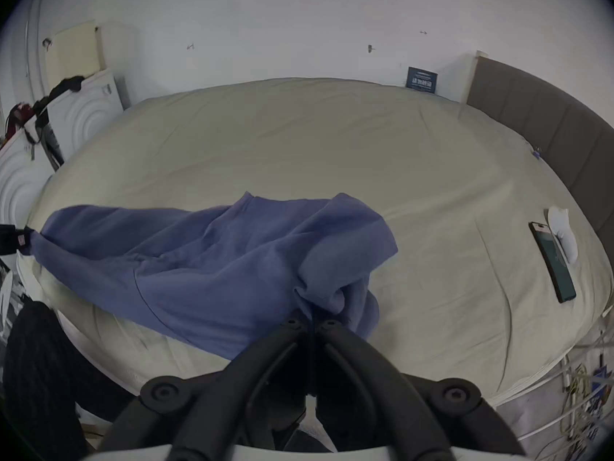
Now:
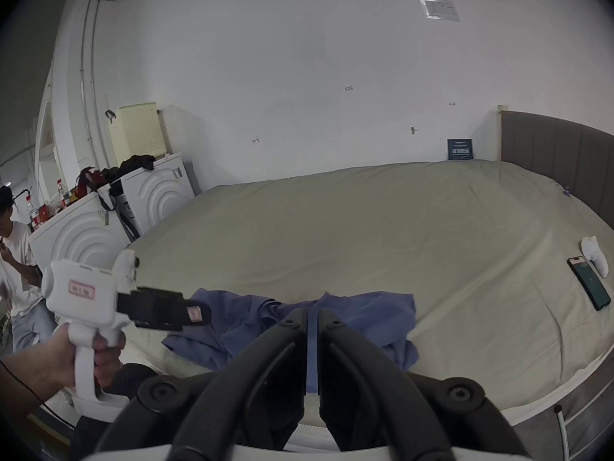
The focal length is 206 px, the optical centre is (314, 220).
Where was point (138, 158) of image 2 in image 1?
[68, 81]
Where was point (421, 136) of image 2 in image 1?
[379, 58]
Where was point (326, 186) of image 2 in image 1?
[250, 91]
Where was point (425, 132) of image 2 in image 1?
[385, 55]
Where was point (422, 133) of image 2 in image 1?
[381, 56]
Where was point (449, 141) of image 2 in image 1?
[411, 69]
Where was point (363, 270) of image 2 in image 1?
[237, 176]
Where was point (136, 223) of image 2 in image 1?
[61, 151]
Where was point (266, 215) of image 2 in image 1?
[171, 121]
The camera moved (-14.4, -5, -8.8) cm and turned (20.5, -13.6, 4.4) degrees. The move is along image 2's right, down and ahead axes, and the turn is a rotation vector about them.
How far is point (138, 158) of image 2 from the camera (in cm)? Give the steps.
Match in image 1: (68, 81)
Lens distortion: too large to triangulate
Estimated depth ≈ 97.6 cm
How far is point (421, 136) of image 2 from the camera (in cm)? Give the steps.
Match in image 1: (379, 58)
Lens distortion: too large to triangulate
Estimated depth ≈ 105.2 cm
